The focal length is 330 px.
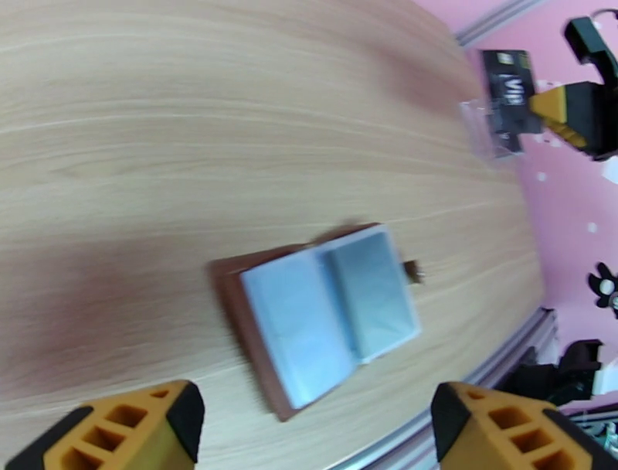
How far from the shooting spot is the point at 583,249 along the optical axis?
20.47 inches

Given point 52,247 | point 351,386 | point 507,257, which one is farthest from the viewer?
point 507,257

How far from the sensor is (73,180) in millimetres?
156

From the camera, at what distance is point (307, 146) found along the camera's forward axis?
266mm

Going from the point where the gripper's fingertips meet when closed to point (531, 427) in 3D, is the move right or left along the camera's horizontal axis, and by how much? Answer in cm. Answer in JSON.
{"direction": "right", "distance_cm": 5.3}

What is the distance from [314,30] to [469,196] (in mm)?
295

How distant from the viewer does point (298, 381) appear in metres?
0.20

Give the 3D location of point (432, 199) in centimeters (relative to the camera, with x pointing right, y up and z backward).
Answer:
(13.7, 4.8, -35.2)

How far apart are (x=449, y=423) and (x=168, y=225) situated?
7.19 inches

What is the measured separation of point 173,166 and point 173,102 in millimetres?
54

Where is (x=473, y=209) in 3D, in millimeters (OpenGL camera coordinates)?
(222, 44, -407)

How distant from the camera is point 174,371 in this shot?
16.8cm

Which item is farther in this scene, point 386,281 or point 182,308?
point 386,281

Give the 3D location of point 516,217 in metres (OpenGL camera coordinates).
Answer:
(0.376, 0.044, -0.512)

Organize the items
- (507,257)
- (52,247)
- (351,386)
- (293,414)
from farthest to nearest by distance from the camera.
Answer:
1. (507,257)
2. (351,386)
3. (293,414)
4. (52,247)

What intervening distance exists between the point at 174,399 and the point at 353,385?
7.32 inches

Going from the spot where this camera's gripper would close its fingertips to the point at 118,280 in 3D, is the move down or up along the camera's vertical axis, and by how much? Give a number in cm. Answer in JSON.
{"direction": "up", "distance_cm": 2.6}

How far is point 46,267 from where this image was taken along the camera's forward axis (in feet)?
0.45

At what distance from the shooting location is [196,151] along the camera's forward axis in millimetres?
209

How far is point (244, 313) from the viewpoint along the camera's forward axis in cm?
19.1

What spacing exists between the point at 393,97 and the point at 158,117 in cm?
28.0

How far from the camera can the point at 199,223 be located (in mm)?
200

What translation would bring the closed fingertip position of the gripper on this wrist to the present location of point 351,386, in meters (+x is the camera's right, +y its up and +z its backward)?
(0.028, -0.065, -0.143)

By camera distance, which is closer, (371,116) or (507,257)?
(371,116)

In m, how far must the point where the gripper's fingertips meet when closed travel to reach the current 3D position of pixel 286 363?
0.11

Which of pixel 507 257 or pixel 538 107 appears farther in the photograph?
pixel 507 257

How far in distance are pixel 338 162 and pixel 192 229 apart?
0.14 meters
